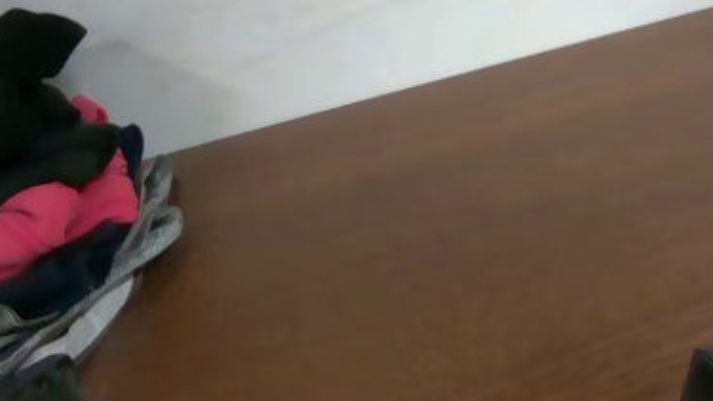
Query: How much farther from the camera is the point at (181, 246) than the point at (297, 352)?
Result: The depth gap between the point at (297, 352) and the farther point at (181, 246) is 121 millimetres.
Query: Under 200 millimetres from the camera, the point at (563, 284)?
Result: No.
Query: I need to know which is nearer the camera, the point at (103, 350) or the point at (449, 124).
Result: Comparing the point at (103, 350) and the point at (449, 124), the smaller distance from the camera belongs to the point at (103, 350).
